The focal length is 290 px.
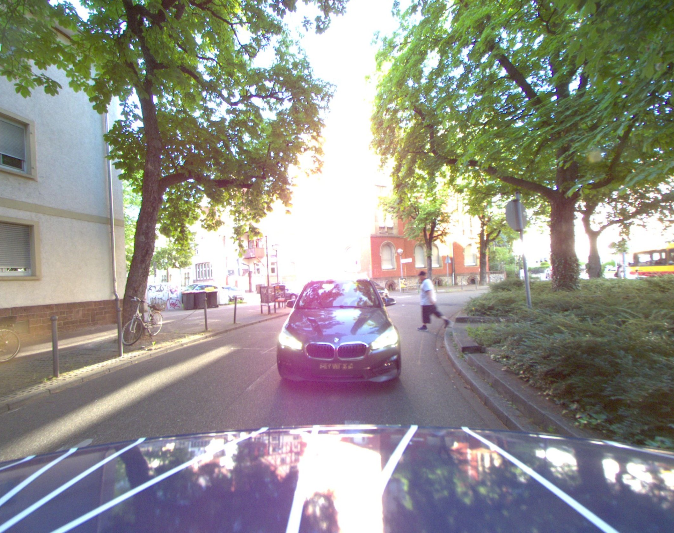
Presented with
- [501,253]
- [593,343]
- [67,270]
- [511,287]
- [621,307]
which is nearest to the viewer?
[593,343]

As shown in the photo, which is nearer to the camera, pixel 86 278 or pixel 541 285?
pixel 86 278

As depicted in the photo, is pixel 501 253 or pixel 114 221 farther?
pixel 501 253

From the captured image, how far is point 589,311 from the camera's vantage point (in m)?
4.97

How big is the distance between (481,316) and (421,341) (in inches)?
98.9

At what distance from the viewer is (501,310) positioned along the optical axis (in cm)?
860

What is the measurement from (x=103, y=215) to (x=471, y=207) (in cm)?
1593

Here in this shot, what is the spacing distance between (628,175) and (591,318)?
723 cm

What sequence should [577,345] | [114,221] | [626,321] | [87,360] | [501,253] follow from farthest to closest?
[501,253] > [114,221] > [87,360] > [626,321] > [577,345]

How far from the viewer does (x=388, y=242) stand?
92.6ft

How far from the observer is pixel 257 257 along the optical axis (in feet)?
130

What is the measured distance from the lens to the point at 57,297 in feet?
28.1

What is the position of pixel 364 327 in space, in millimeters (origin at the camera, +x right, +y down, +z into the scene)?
(397, 911, 4319)

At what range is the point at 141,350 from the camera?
268 inches

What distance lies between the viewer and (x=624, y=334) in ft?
10.0

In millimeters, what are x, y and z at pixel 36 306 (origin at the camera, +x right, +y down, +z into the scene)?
(-9010, 1178, 8021)

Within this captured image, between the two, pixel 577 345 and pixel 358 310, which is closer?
pixel 577 345

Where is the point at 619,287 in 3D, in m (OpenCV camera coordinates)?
(10.31, 0.78, 11.41)

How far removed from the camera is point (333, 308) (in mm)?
5710

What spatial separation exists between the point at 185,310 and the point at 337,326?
48.2ft

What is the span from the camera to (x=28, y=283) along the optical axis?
309 inches

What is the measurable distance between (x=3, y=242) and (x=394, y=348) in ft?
35.8

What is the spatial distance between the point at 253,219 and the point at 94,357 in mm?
7700
